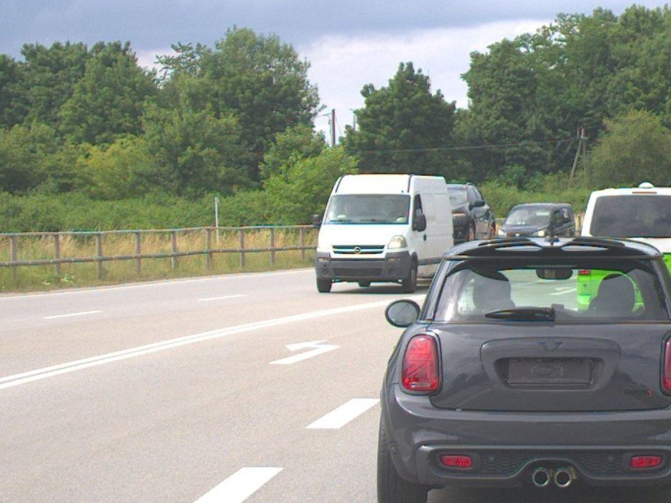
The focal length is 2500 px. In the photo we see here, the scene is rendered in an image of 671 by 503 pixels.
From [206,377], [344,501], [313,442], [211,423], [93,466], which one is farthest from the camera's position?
[206,377]

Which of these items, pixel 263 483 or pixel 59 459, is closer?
pixel 263 483

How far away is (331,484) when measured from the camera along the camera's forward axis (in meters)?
14.4

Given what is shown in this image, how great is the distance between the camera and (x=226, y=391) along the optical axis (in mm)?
21940

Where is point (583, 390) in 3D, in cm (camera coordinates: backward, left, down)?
(-1164, -116, 65)

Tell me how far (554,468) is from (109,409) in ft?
29.8

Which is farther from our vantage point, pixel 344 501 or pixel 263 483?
pixel 263 483

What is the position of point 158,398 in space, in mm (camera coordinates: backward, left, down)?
(-21077, 1477, 1227)

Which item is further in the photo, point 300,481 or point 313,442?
point 313,442

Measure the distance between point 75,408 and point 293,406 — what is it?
1.74 metres

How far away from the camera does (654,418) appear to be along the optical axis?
11547mm

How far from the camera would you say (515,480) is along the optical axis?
1159 cm

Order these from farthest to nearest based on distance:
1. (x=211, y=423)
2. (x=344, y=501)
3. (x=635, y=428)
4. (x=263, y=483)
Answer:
1. (x=211, y=423)
2. (x=263, y=483)
3. (x=344, y=501)
4. (x=635, y=428)

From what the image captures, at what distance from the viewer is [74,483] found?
47.4 feet

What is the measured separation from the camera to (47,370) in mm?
25368

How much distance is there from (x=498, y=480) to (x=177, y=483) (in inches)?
133

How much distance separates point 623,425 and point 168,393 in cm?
1074

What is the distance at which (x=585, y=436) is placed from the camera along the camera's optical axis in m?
11.5

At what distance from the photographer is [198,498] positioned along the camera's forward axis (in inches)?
535

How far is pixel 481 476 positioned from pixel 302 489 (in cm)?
253

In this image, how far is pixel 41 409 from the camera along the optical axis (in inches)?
787

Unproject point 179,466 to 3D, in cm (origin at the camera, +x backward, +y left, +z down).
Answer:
(-1548, 96, 131)

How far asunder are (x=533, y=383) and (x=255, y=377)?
41.0 feet
